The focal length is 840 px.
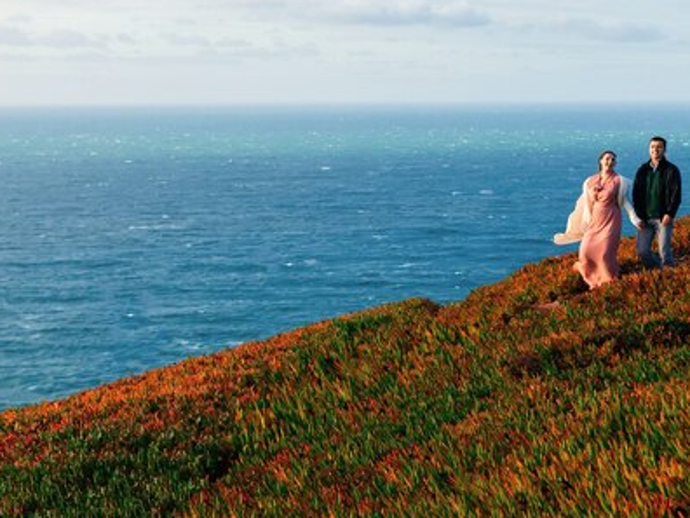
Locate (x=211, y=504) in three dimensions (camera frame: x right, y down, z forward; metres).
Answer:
(-1.41, 2.60, 8.93)

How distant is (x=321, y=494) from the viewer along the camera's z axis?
8027 millimetres

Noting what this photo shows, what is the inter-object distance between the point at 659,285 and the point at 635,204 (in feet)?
9.66

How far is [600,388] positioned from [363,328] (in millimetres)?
6275

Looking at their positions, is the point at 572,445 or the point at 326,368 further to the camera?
the point at 326,368

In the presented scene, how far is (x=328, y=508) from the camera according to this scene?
7504mm

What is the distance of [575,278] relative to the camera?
16.1m

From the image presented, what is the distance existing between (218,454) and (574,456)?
5.73m

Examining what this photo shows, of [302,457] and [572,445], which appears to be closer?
[572,445]

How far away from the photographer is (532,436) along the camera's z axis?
7.75m

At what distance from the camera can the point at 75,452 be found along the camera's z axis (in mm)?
11267

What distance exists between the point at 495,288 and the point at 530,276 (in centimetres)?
83

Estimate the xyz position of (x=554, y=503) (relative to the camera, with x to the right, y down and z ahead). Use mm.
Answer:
(1418, 1647, 5739)

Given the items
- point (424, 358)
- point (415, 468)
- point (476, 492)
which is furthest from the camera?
point (424, 358)

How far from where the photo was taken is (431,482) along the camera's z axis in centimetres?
725

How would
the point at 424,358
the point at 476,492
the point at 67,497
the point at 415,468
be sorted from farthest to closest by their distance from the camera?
the point at 424,358, the point at 67,497, the point at 415,468, the point at 476,492

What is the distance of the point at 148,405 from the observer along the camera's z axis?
1327 cm

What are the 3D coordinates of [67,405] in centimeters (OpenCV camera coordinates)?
(-482, 254, 1452)

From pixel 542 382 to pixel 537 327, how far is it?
3.11 m

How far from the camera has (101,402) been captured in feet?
46.1

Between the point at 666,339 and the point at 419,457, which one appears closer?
the point at 419,457

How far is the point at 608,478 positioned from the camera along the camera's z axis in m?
5.73

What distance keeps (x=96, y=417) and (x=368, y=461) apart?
19.0 ft
